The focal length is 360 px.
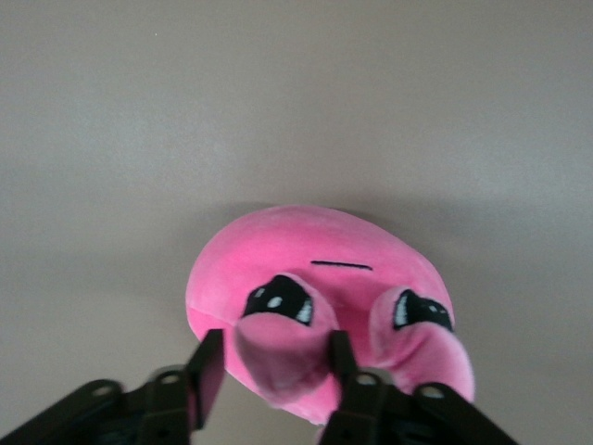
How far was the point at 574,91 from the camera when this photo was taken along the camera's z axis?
31.3 centimetres

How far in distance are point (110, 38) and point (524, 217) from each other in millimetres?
396

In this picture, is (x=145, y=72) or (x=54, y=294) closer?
(x=145, y=72)

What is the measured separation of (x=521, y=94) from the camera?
31.3 cm

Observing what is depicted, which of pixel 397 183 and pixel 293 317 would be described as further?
pixel 397 183

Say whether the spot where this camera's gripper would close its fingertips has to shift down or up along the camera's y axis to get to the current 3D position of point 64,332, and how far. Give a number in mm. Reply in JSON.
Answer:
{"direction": "down", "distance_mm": 36}

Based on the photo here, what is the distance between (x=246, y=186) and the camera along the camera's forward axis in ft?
1.04

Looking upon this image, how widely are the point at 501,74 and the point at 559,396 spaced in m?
0.31

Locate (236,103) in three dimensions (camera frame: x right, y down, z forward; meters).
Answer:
(-0.054, -0.106, 0.308)

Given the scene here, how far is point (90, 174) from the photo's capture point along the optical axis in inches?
12.33

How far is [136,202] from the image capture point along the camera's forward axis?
31.7cm

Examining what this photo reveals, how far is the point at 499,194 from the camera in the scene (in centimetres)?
32.4

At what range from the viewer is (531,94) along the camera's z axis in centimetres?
31.3

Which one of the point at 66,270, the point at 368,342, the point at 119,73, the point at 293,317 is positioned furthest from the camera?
the point at 66,270

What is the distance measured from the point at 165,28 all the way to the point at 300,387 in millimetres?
299

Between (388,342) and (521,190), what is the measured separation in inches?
9.50

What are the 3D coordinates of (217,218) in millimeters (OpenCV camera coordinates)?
(-73, -7, 321)

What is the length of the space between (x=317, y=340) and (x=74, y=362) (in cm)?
29.5

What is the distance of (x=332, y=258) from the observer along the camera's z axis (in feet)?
0.66

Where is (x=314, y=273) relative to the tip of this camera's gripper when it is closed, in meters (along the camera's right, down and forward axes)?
(0.019, -0.036, 0.035)

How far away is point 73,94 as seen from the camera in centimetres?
30.3

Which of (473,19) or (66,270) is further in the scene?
(66,270)

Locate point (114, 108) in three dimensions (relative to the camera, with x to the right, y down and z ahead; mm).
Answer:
(-159, -101, 306)

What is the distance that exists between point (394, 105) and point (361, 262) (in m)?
0.17

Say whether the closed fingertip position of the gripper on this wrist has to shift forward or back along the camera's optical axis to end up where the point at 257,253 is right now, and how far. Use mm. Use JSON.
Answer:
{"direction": "forward", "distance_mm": 40}

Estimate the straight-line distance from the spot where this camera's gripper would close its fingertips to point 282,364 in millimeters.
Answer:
17

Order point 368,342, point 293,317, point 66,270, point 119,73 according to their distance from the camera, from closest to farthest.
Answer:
1. point 293,317
2. point 368,342
3. point 119,73
4. point 66,270
